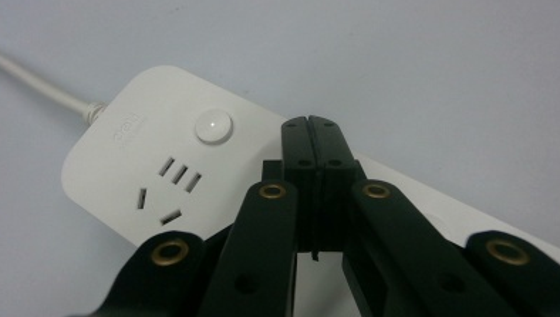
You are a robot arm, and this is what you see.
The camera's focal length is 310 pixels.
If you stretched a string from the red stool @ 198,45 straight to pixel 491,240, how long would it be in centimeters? No red stool in view, so I can't say.
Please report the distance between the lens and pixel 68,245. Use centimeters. It's about 14.0 centimeters away.
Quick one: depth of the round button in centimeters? 11.9 centimeters.
